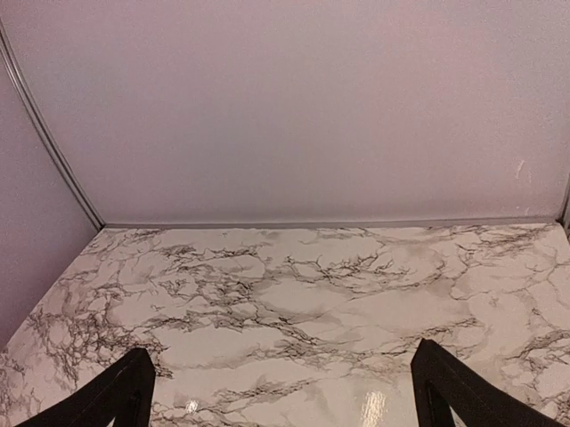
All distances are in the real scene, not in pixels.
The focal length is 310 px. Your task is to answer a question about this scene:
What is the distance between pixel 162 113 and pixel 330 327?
19.06 inches

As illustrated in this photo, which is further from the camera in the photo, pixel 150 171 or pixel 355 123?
pixel 150 171

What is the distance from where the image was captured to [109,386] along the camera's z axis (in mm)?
65

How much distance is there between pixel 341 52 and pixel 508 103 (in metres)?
0.25

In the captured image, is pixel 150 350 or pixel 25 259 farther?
pixel 25 259

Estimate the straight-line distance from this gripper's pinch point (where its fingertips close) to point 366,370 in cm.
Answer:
27.0

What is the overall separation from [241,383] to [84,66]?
0.69 m

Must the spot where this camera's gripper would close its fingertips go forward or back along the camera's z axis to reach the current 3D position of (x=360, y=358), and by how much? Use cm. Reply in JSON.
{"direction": "forward", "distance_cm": 23.0}

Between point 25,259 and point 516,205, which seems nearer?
point 516,205

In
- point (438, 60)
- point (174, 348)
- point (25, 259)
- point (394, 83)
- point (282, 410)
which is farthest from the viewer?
point (25, 259)

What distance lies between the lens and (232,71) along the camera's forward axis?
0.45 meters

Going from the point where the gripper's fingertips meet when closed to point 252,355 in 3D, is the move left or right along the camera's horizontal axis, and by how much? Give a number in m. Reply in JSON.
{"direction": "left", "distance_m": 0.035}

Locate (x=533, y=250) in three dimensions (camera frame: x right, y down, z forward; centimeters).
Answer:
(37.6, 5.7, 34.0)

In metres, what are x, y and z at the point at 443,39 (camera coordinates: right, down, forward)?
(0.214, -0.222, 0.314)

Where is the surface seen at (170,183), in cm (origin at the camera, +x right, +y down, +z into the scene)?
(-24.1, -6.2, 66.1)

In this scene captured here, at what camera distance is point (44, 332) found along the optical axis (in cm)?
51.3

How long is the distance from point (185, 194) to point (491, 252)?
60.2 cm

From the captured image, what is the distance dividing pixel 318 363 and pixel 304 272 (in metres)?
0.16

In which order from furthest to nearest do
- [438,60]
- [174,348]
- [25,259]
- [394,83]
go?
[25,259] → [174,348] → [394,83] → [438,60]

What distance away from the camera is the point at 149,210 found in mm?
756

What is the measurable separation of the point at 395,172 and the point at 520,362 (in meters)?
0.33

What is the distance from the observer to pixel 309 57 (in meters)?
0.40

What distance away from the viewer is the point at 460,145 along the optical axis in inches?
15.35

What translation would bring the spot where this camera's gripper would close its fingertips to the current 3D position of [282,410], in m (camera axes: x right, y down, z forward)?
(0.003, 0.174, 0.204)

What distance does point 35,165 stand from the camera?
0.70m

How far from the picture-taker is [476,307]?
12.49 inches

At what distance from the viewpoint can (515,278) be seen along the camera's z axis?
0.32 m
